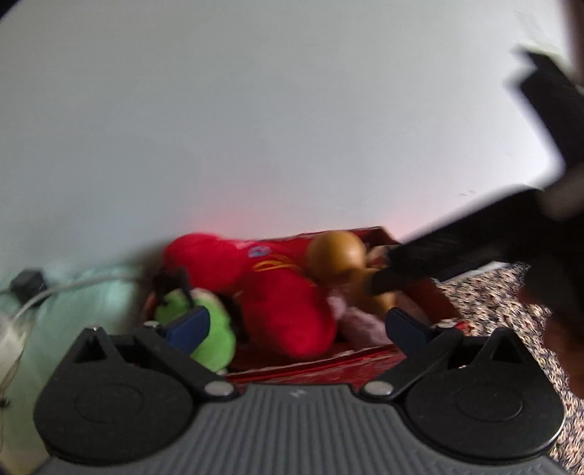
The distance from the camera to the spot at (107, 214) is 25.9 cm.
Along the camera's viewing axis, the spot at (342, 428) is 4.8 cm out.
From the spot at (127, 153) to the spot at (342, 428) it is 29.8 cm.
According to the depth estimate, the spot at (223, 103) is 23.3 cm from the camera.
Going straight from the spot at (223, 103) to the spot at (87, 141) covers 16.0 cm.
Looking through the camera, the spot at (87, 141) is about 21.3 cm away.
